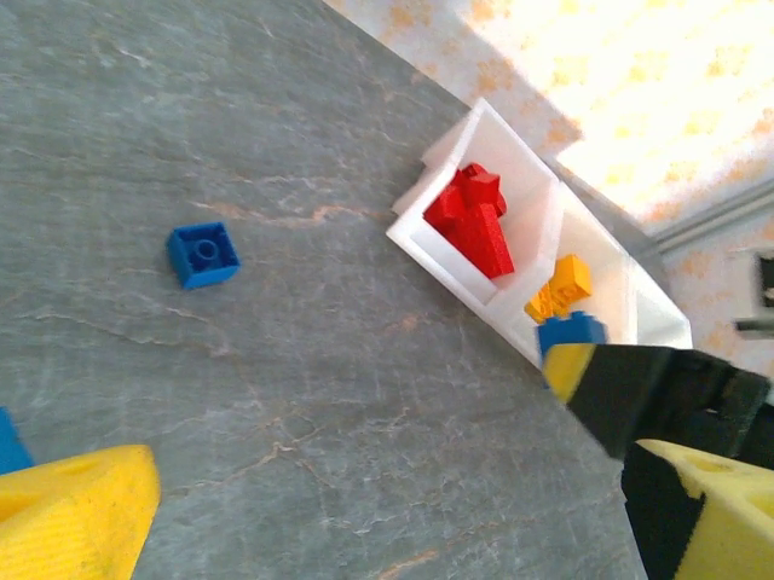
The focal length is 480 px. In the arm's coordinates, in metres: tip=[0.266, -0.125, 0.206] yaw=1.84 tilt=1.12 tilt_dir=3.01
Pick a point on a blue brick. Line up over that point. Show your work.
Blue brick: pixel (202, 254)
Spot straight below the gripper: (139, 522)
Gap right in the picture ≈ -0.002 m
Gap up in the picture ≈ 0.148 m
Picture right, in the arm's axes = (cos(yaw), sin(yaw)) = (cos(1.84), sin(1.84)) = (-0.266, 0.964)
Picture up, in the arm's axes = (-sin(yaw), cos(yaw)) = (-0.964, -0.266)
Move = gap right × picture right + gap up × picture up = -0.002 × (-0.266, 0.964) + 0.148 × (-0.964, -0.266) = (-0.142, -0.041) m
New position = tip + move = (0.266, -0.125) + (-0.142, -0.041) = (0.124, -0.166) m
Distance to move = √((-0.142)² + (-0.041)²) = 0.148 m
Lined up already (within 0.02 m)? 0.148 ≥ 0.02, so no
